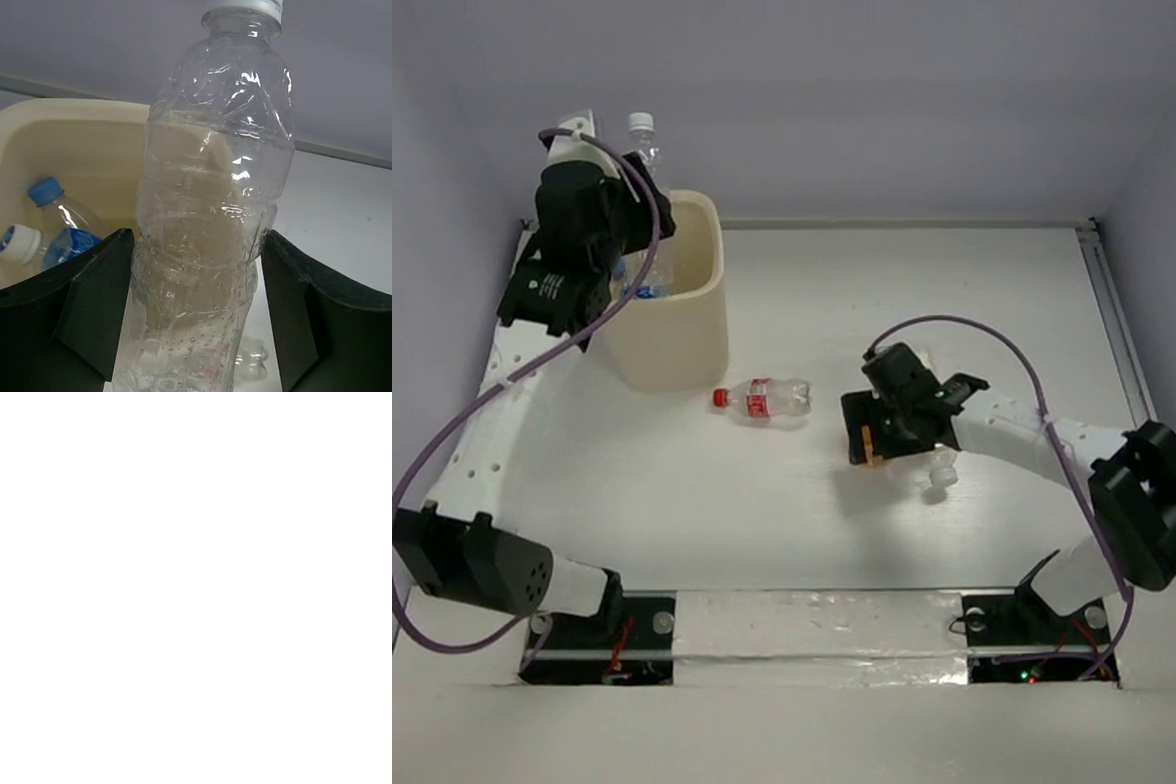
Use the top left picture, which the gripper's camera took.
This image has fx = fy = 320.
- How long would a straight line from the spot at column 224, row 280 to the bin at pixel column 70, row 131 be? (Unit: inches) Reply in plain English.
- Going straight from the spot at column 224, row 280 to the bin at pixel column 70, row 131 covers 8.4 inches.
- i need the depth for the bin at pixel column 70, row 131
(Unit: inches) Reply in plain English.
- The bin at pixel column 70, row 131 lies at roughly 11.2 inches from the camera.
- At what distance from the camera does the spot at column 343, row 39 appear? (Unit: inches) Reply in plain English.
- In camera coordinates, the spot at column 343, row 39 has a depth of 18.4 inches.
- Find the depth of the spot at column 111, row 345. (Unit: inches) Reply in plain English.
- The spot at column 111, row 345 sits 4.5 inches from the camera.
